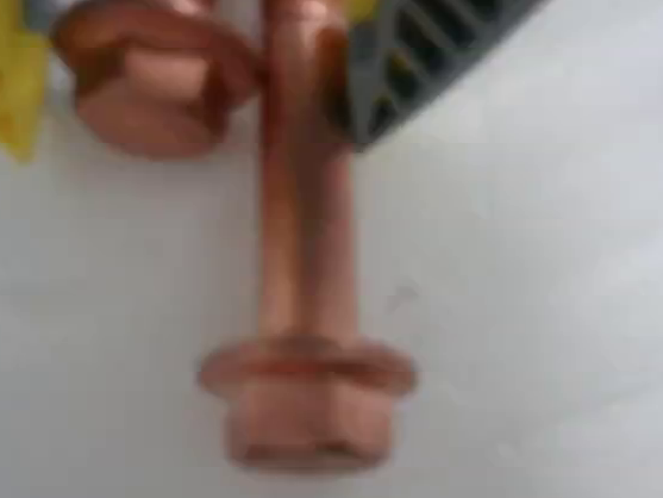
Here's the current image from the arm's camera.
Pixel (219,244) is how far from the camera? Answer in a sentence.
Answer:
The estimated depth of pixel (219,244) from the camera is 12.1 centimetres.
From this vantage point, how far off is pixel (58,346)? Answer in a sentence.
Answer:
The distance from the camera to pixel (58,346) is 12.7 centimetres.
Along the viewing direction, how far away is pixel (22,353)? Answer in a sentence.
Answer:
Pixel (22,353) sits 12.8 centimetres from the camera.
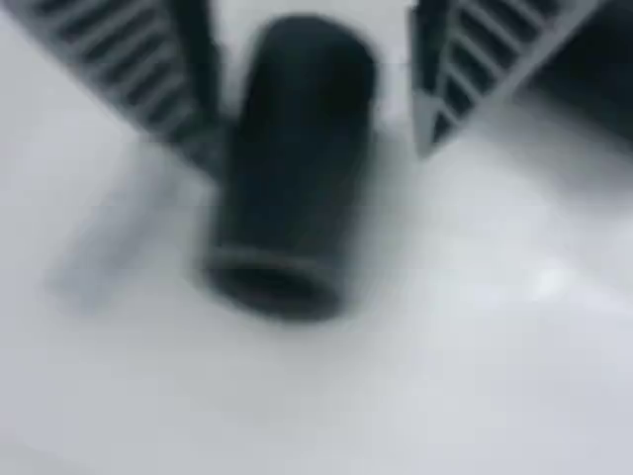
The black sleeve at (291,168) is how far from the camera? Answer in a sentence.
Answer:
The estimated depth of the black sleeve at (291,168) from the camera is 8.9 centimetres.
From this vantage point, how far off is pixel (313,99)? Answer in a sentence.
Answer:
The distance from the camera to pixel (313,99) is 8.8 centimetres.
Along the viewing direction, how far away is pixel (42,232)? Answer in a sentence.
Answer:
Pixel (42,232) sits 12.7 centimetres from the camera.
